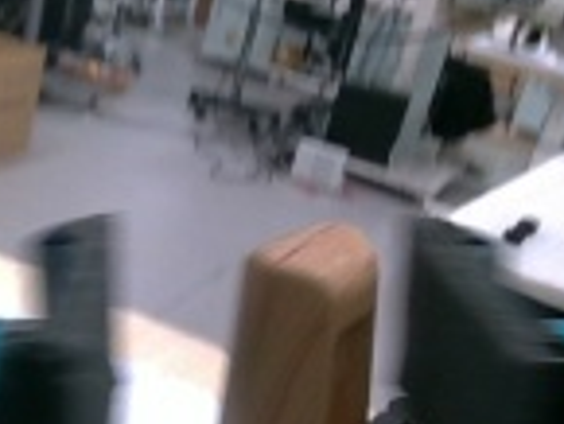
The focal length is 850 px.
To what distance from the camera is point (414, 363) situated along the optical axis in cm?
10.2

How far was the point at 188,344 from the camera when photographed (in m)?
0.651

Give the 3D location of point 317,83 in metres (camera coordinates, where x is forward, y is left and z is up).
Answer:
(4.132, -0.153, 0.611)

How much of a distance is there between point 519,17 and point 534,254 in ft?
12.570

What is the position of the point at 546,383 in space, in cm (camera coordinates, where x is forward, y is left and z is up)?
(7.9, -2.3, -1.5)

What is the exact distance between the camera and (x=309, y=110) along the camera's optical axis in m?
4.016

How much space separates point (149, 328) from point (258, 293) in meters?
0.585

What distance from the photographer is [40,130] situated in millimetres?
3247

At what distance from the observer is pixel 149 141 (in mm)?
3485

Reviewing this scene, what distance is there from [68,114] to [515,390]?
3642 mm

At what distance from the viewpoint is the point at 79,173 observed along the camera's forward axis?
115.05 inches

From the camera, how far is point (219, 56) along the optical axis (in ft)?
13.779

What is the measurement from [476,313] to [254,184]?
325.1cm

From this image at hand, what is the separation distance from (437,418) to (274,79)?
13.445ft

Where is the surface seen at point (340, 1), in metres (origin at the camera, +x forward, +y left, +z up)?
(3.921, -0.249, 0.946)

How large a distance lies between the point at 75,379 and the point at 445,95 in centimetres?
413.8

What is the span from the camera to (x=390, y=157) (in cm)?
376.8

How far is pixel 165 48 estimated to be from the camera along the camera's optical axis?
4975mm
